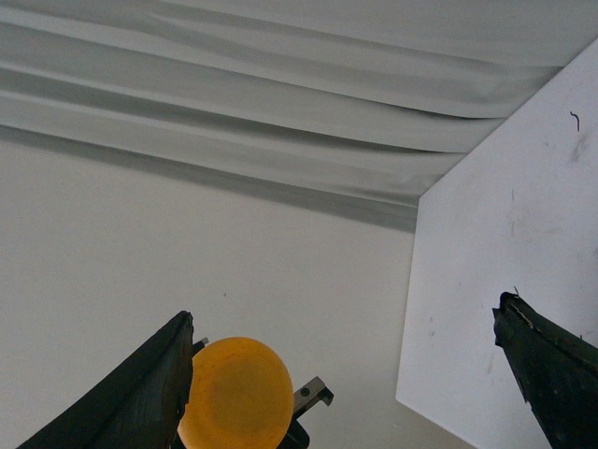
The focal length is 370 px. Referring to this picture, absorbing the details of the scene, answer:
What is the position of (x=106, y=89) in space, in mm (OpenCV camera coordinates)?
(-320, -231, 610)

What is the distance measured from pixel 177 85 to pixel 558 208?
550mm

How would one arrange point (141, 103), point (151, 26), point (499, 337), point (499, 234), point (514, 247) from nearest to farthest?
point (499, 337) → point (151, 26) → point (514, 247) → point (499, 234) → point (141, 103)

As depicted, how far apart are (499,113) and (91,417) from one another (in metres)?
0.640

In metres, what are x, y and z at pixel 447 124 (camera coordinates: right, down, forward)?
(0.237, -0.167, 0.595)

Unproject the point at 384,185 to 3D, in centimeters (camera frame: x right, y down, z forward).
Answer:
(19.7, -10.1, 86.5)

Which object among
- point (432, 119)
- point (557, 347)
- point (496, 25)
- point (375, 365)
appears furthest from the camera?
point (375, 365)

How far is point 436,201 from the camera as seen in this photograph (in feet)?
2.618

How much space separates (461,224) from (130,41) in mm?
598

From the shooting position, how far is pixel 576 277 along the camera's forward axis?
1.258 feet

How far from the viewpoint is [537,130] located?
49.3cm

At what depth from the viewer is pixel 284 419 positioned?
129mm

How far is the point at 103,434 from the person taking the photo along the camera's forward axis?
0.202ft

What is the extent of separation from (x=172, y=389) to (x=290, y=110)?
56.2cm

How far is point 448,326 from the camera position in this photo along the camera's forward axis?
0.646 meters

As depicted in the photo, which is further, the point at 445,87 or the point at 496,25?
the point at 445,87

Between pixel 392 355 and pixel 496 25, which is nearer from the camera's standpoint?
pixel 496 25

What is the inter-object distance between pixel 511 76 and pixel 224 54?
0.379 metres

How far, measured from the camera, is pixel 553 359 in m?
0.079

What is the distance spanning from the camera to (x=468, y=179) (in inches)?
26.29

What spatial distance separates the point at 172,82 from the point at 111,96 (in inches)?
5.73

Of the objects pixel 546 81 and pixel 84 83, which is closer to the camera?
pixel 546 81

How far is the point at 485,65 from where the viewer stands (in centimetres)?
46.3
